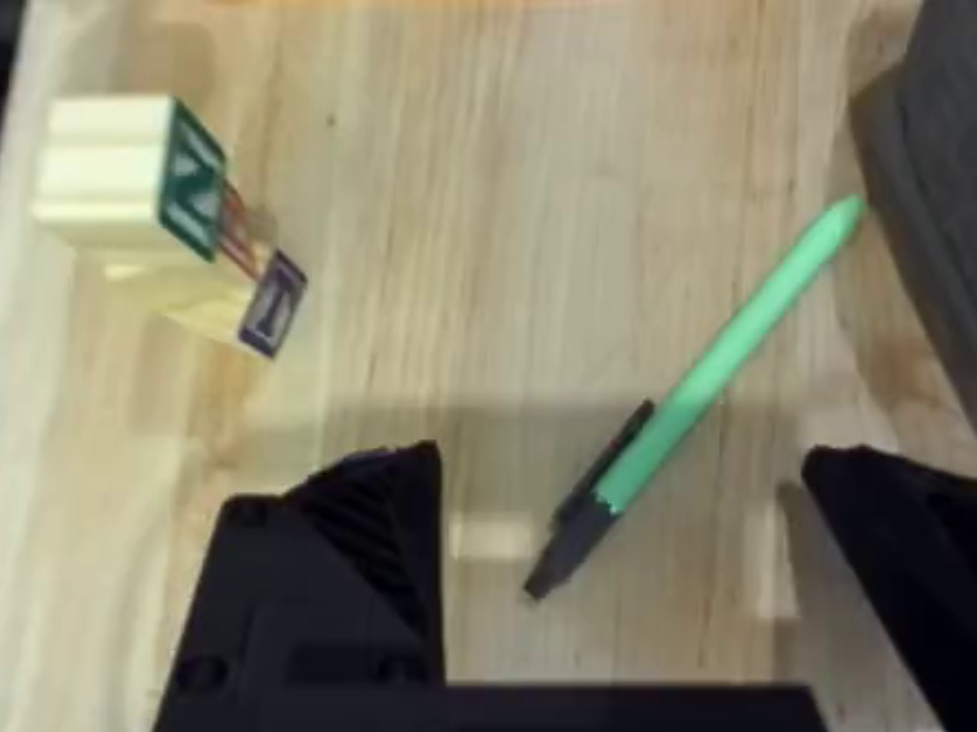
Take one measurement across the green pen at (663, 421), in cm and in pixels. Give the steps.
Real span ≈ 14.3 cm
Edges: (526, 588), (846, 199)
Span in the image = √((846 − 526)² + (588 − 199)²) = 504 px
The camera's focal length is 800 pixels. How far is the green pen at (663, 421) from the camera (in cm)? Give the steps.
Distance = focal length × real span / span in the image = 800 × 14.3 / 504 = 22.7 cm
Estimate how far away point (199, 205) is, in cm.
18.8
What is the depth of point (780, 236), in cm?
23.6
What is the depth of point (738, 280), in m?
0.24
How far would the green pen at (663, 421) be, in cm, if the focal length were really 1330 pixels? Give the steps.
Distance = focal length × real span / span in the image = 1330 × 14.3 / 504 = 37.7 cm
